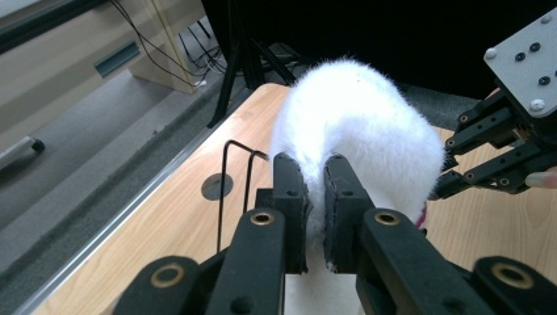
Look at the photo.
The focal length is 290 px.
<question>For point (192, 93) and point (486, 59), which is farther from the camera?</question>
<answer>Probably point (192, 93).</answer>
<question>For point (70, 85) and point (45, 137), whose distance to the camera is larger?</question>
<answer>Point (45, 137) sits farther back.</answer>
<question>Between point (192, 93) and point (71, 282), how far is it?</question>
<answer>Close to 53.8 inches.</answer>
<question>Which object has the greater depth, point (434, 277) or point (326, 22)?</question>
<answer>Farther: point (326, 22)</answer>
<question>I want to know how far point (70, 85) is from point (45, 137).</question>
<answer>It's about 25.8 inches.</answer>
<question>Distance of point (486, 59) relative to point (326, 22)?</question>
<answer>48.3 inches or so.</answer>
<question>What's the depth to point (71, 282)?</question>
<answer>It's about 14.2 inches away.</answer>
